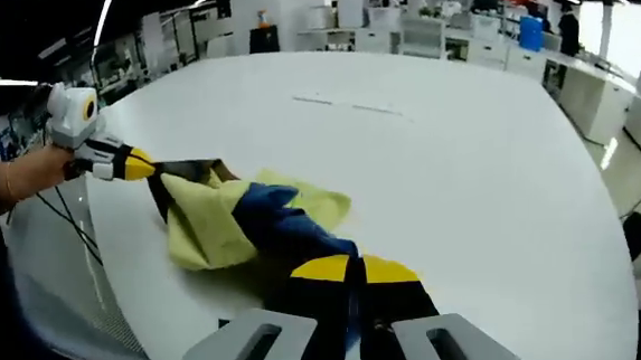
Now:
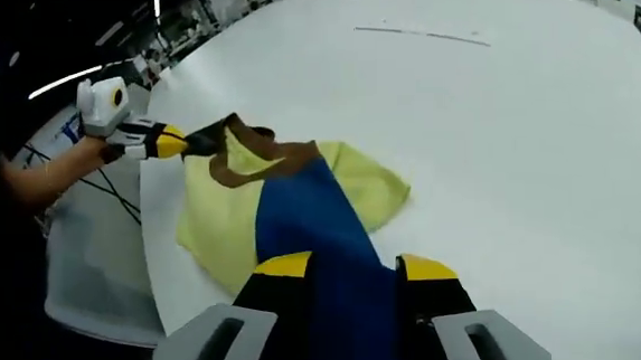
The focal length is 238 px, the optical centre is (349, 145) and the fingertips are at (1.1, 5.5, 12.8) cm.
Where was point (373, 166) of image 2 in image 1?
[322, 191]
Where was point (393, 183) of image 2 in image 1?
[340, 201]
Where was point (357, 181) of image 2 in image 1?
[312, 202]
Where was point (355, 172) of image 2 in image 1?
[309, 196]
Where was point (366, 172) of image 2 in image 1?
[318, 196]
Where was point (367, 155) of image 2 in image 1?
[317, 186]
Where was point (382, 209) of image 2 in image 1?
[332, 218]
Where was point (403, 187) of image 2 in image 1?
[347, 203]
